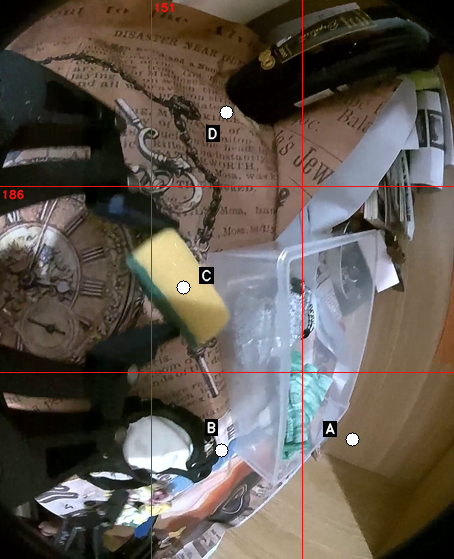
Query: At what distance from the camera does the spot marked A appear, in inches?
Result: 12.0in.
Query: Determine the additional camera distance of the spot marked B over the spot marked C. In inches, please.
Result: 3.4in.
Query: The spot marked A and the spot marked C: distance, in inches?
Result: 19.3in.
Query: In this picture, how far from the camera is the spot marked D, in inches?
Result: 5.6in.
